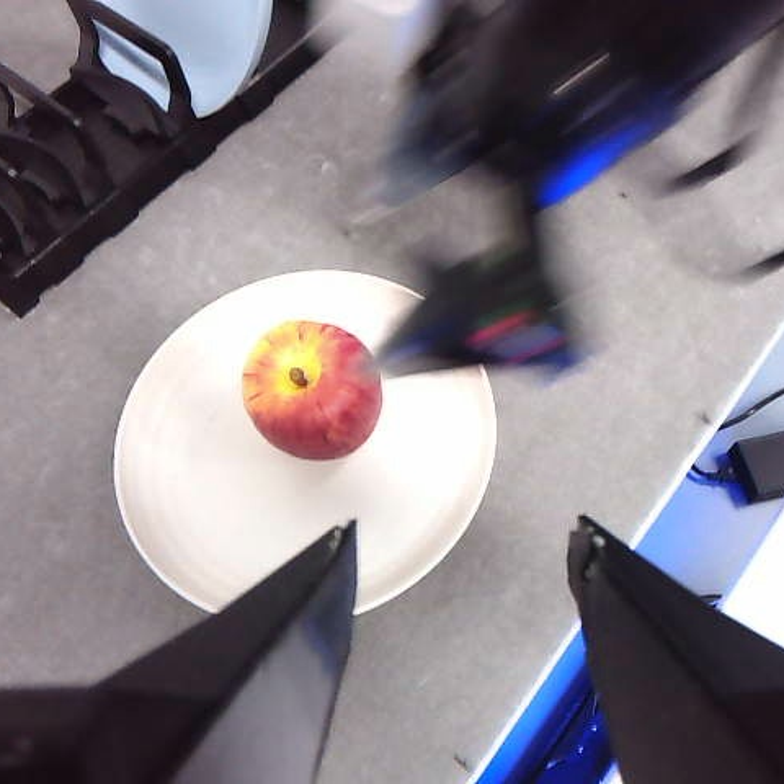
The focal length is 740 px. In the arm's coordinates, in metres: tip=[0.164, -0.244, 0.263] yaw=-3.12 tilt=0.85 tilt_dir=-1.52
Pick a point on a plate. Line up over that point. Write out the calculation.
Plate: at (218, 507)
Going straight down, the gripper lands at: (487, 701)
Gap right in the picture ≈ -0.140 m
Gap up in the picture ≈ 0.095 m
Picture right, in the arm's axes = (cos(yaw), sin(yaw)) = (cos(-3.12), sin(-3.12)) = (-1.000, -0.022)
Picture up, in the arm's axes = (-sin(yaw), cos(yaw)) = (0.022, -1.000)
Move = gap right × picture right + gap up × picture up = -0.140 × (-1.000, -0.022) + 0.095 × (0.022, -1.000) = (0.142, -0.092) m
Goal = tip + move = (0.164, -0.244) + (0.142, -0.092) = (0.306, -0.336) m
Length of the move = √(0.142² + (-0.092)²) = 0.169 m
Lined up before moving (within 0.02 m)? 0.169 ≥ 0.02, so no
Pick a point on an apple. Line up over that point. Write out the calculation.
Apple: at (312, 399)
Going straight down, the gripper lands at: (487, 701)
Gap right in the picture ≈ -0.077 m
Gap up in the picture ≈ 0.123 m
Picture right, in the arm's axes = (cos(yaw), sin(yaw)) = (cos(-3.12), sin(-3.12)) = (-1.000, -0.022)
Picture up, in the arm's axes = (-sin(yaw), cos(yaw)) = (0.022, -1.000)
Move = gap right × picture right + gap up × picture up = -0.077 × (-1.000, -0.022) + 0.123 × (0.022, -1.000) = (0.080, -0.121) m
Goal = tip + move = (0.164, -0.244) + (0.080, -0.121) = (0.244, -0.365) m
Length of the move = √(0.080² + (-0.121)²) = 0.145 m
Lined up before moving (within 0.02 m)? 0.145 ≥ 0.02, so no
